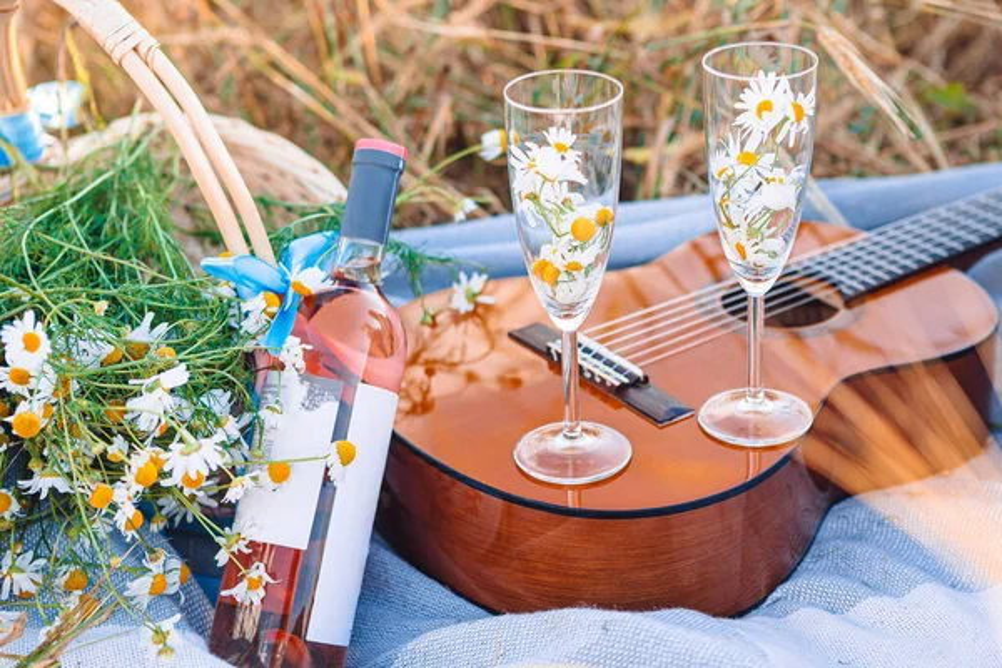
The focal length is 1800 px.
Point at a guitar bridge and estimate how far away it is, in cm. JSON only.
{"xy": [608, 374], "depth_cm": 107.7}
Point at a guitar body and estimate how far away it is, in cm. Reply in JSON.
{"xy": [678, 473], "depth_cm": 99.4}
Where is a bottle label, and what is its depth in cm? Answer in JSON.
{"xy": [351, 516], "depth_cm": 95.3}
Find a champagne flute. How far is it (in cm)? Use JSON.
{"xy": [565, 241], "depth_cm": 92.2}
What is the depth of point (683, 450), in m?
1.01
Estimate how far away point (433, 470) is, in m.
1.02
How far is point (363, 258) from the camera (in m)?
0.98
